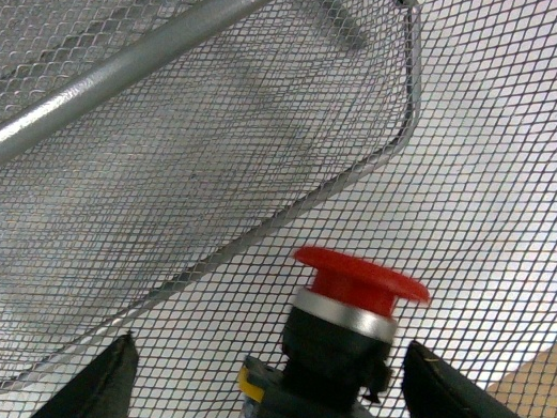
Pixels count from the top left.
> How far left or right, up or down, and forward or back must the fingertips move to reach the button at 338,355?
Right by 1.8 cm, down by 0.2 cm and back by 0.4 cm
